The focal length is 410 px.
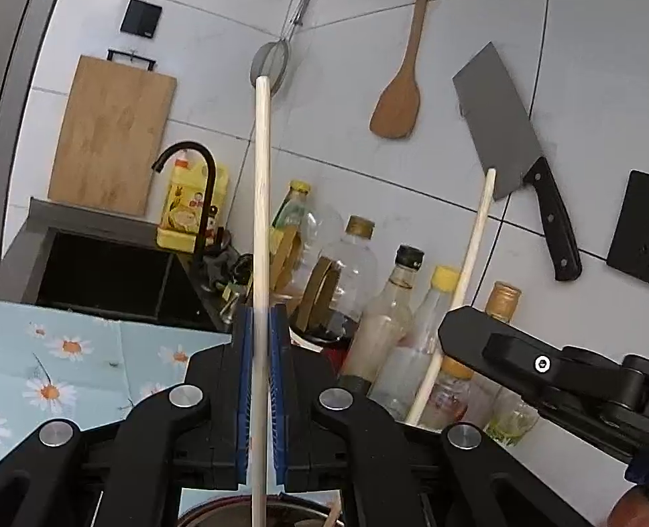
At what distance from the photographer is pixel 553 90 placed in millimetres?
375

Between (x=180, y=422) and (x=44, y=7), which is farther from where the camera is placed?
(x=44, y=7)

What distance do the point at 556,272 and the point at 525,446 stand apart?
176 millimetres

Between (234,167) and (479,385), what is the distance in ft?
2.918

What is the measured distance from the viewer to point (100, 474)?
6.0 cm

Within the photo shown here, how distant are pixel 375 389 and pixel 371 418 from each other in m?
0.404

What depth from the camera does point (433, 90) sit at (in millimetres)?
532

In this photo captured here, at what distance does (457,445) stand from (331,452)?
2.4 centimetres

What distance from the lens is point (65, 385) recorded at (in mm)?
386

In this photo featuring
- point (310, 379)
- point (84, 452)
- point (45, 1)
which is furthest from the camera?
point (45, 1)

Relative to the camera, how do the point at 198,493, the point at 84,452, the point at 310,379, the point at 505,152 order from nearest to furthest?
the point at 84,452, the point at 310,379, the point at 198,493, the point at 505,152

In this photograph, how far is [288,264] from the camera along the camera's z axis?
0.609 metres

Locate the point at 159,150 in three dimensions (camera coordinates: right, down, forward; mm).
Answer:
(-408, -278, 943)

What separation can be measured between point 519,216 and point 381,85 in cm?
34.3

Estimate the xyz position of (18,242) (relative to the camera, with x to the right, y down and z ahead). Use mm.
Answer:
(-616, -27, 675)

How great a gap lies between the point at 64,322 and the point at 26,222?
1.557 ft

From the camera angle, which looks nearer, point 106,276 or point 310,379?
point 310,379

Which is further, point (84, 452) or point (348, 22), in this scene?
point (348, 22)

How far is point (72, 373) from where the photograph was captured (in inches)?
16.32

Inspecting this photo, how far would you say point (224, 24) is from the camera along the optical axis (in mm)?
910

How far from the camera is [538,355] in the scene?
12.3cm

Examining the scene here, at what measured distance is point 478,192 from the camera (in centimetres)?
46.1

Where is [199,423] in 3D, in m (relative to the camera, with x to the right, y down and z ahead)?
(-0.024, 0.033, 0.076)
